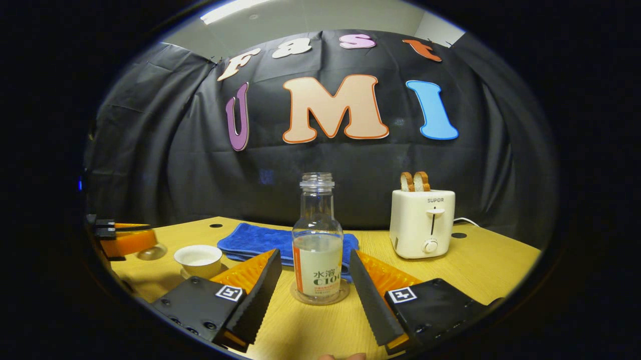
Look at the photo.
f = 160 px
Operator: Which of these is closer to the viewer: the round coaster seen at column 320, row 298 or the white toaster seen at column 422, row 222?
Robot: The round coaster.
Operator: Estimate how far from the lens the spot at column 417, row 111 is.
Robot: 436 millimeters.
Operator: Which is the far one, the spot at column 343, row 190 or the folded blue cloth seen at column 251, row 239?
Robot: The spot at column 343, row 190.
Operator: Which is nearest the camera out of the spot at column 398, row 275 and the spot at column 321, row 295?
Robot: The spot at column 398, row 275.
